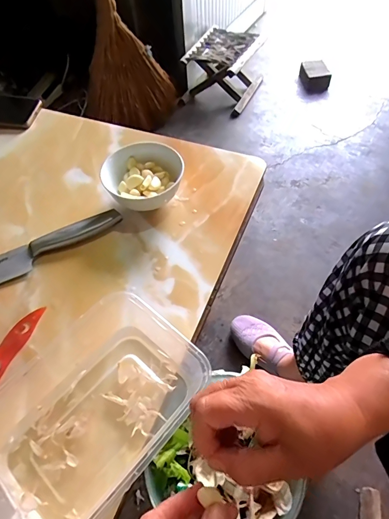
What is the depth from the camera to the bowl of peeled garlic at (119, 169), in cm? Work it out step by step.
Opposite edges: (99, 174), (183, 174)
Actual span across the view ~ 12.1 cm
Span in pixels = 183 - 99 = 84 px
Focal length ~ 350 px
Distance = focal length * actual span / span in pixels = 350 * 12.1 / 84 = 50.4 cm
